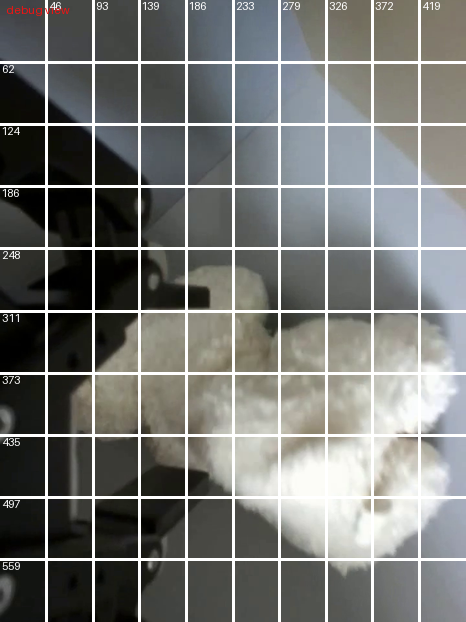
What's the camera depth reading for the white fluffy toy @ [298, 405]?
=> 6.5 in
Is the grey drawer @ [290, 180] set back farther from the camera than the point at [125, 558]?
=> Yes
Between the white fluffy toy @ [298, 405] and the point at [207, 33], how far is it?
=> 6.6 in
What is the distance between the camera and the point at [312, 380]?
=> 6.7 in
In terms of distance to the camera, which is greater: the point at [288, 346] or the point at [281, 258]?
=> The point at [281, 258]
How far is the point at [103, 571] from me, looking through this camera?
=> 3.8 in
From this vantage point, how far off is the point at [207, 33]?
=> 8.3 in
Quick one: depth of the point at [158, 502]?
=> 5.5 in
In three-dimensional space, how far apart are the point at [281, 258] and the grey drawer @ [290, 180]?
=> 1.7 in
